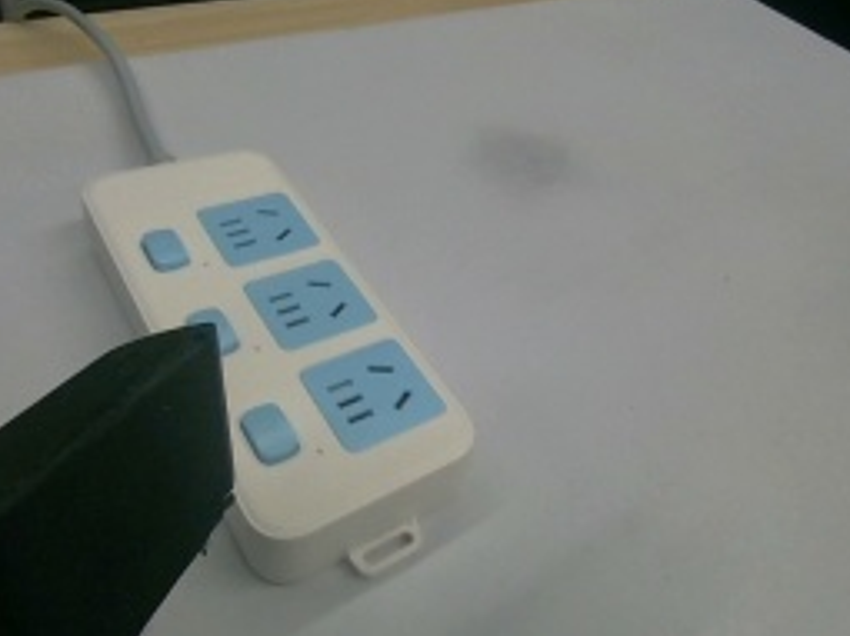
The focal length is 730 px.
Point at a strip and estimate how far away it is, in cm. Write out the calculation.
Pixel: (275, 351)
Opposite edges: (135, 323), (324, 232)
Size in pixels = √((324 - 135)² + (323 - 232)²) = 210 px
Actual size ≈ 7.0 cm
Distance from the camera = focal length × actual size / size in pixels = 730 × 7.0 / 210 = 24.3 cm
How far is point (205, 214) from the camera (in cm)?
26.0
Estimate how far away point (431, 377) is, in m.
0.230
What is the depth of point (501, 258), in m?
0.325
